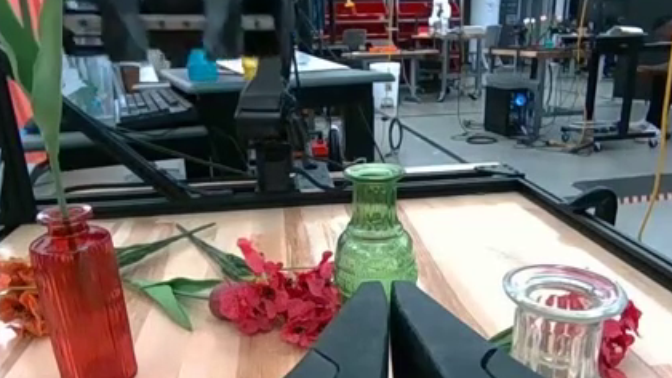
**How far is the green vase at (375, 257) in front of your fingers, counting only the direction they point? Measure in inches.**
11.2

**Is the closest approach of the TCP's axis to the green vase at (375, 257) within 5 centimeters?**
no

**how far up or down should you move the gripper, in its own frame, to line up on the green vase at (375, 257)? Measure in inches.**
down 4.8

